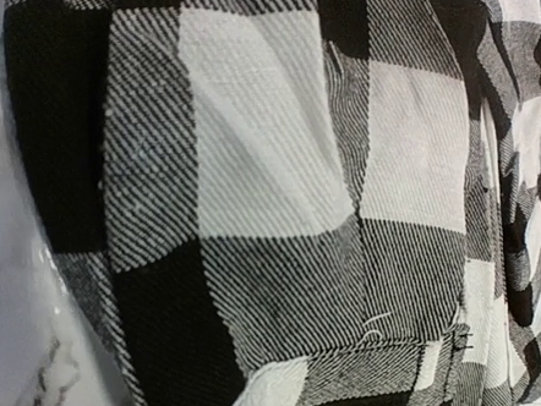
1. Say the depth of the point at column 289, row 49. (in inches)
2.9 inches, roughly.
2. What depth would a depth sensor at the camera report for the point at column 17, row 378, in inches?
I'd say 2.5 inches.
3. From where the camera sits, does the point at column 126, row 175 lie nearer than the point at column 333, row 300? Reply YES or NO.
YES
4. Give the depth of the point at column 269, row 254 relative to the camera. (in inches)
The camera is 3.0 inches from the point at column 269, row 254.
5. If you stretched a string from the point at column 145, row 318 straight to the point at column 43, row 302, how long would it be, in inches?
That's roughly 0.8 inches.
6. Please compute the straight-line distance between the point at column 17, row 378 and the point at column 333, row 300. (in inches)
I get 2.6 inches.
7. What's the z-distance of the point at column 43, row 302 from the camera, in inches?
About 2.6 inches.
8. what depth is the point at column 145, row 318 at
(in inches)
2.6 inches, roughly.
